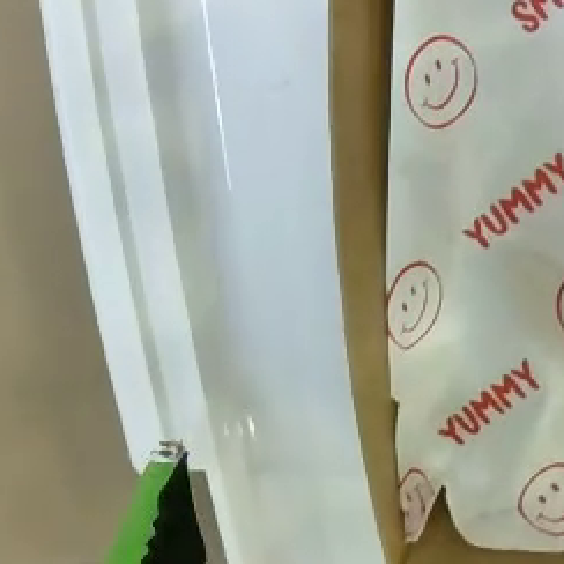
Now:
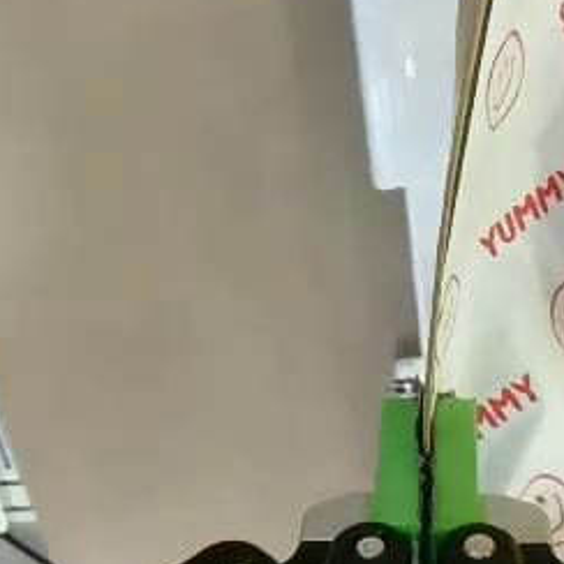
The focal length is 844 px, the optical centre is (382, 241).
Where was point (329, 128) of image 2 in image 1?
[77, 323]
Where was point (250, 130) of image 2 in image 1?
out of view
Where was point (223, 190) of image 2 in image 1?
out of view
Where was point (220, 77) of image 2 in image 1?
out of view
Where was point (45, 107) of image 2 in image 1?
out of view
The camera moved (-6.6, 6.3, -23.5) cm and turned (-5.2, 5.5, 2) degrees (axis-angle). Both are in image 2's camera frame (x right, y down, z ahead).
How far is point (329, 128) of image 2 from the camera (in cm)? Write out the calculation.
In image 1: (77, 323)
Lens distortion: too large to triangulate
Depth ≈ 42.5 cm
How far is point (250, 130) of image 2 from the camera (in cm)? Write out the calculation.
In image 1: out of view, so can't triangulate
Depth ≈ 42.4 cm
